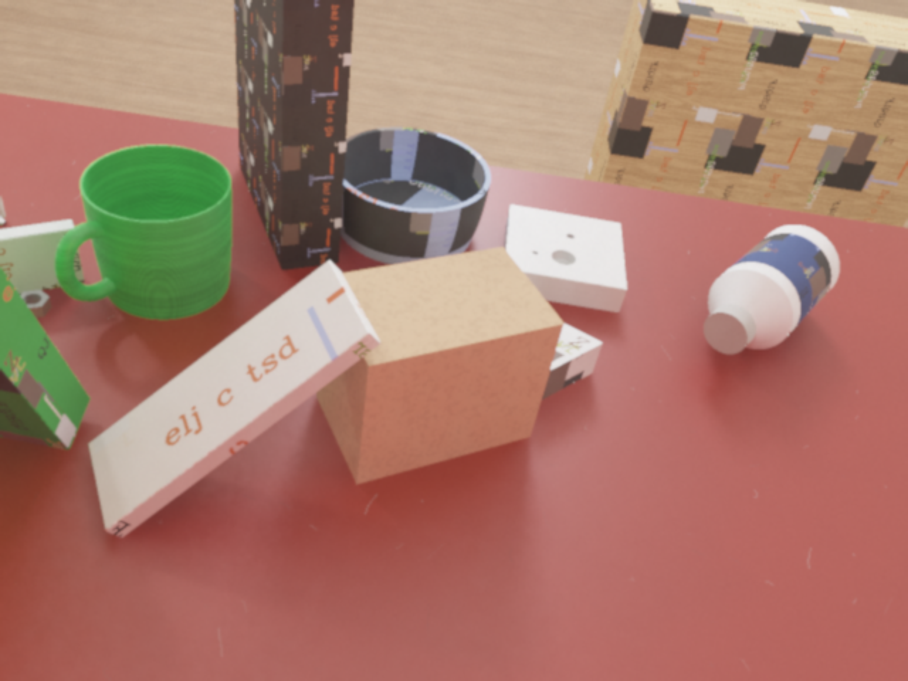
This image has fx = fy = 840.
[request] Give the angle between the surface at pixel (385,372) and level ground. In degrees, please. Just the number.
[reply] 90
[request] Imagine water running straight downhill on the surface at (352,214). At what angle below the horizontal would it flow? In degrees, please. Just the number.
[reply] 86
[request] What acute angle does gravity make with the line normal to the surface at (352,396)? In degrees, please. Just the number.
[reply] 90
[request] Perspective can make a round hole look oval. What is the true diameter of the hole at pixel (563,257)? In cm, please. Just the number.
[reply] 1.8
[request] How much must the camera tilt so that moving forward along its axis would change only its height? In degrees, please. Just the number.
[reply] 49
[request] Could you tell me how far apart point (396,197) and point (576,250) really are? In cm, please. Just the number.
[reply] 14.5
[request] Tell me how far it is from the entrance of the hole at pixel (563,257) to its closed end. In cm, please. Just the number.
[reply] 0.8
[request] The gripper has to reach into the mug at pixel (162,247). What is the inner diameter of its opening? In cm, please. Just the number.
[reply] 8.2
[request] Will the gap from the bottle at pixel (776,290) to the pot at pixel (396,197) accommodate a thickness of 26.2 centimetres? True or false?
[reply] false
